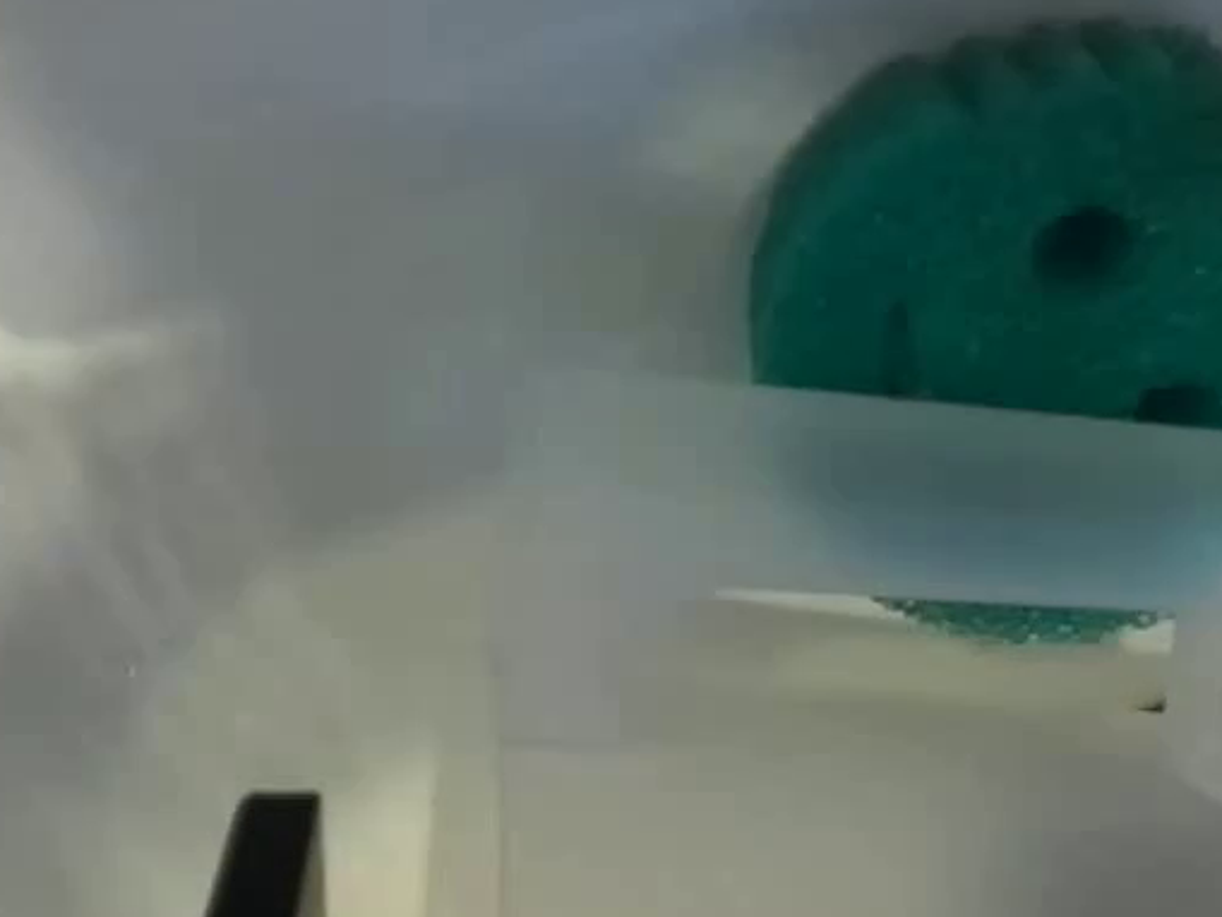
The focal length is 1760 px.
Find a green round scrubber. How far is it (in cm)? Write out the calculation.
Pixel: (1069, 238)
Edges: (1048, 412), (1133, 25)
Size in the image = sqrt((1133 - 1048)^2 + (412 - 25)^2) = 396 px
Actual size: about 5.8 cm
Distance = focal length * actual size / size in the image = 1760 * 5.8 / 396 = 25.8 cm
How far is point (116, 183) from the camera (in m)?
0.30
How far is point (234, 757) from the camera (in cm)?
35.8
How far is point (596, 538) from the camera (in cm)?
27.1
